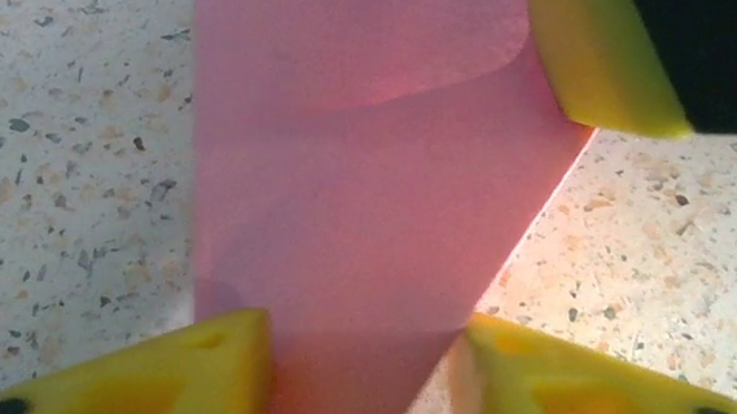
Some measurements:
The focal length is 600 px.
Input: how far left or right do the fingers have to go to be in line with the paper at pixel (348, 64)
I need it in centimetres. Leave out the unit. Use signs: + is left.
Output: 0.2
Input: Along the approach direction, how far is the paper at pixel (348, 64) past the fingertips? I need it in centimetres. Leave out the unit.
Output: 5.0
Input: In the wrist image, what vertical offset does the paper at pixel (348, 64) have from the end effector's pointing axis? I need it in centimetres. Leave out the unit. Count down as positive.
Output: -2.7
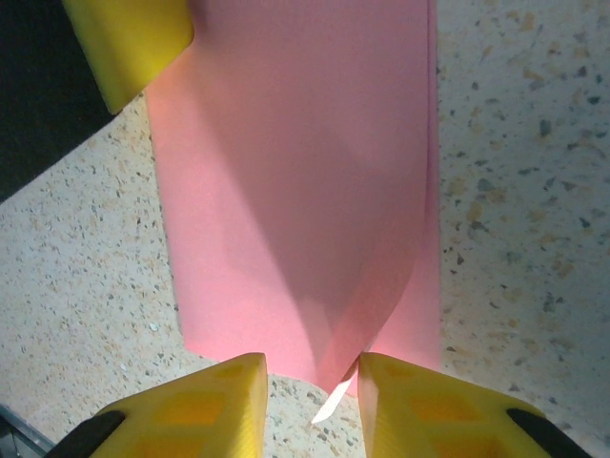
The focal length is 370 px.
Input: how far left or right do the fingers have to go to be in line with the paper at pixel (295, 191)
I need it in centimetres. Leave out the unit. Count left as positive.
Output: 0.5
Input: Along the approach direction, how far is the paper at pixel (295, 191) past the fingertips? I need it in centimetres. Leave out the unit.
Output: 3.5
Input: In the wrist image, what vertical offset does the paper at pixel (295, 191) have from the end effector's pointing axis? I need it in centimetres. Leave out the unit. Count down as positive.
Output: -3.5
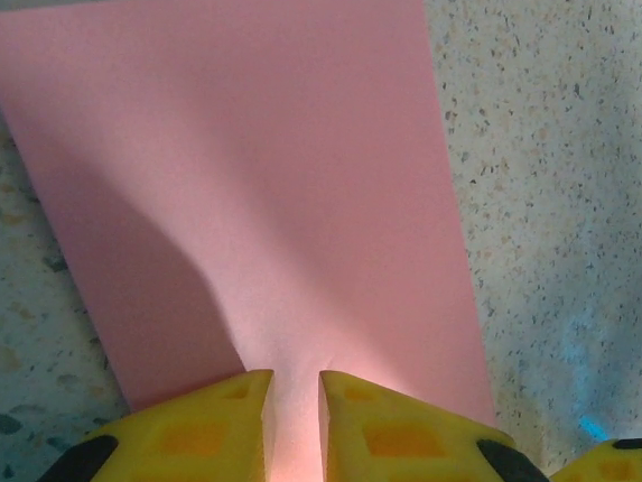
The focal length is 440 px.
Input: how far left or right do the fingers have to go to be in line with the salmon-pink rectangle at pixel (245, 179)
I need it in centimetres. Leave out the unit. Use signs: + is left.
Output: 1.0
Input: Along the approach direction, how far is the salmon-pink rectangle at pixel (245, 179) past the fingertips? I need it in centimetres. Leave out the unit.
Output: 1.6
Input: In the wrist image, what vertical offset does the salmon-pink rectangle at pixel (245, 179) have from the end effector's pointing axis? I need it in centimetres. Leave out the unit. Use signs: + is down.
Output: -4.2
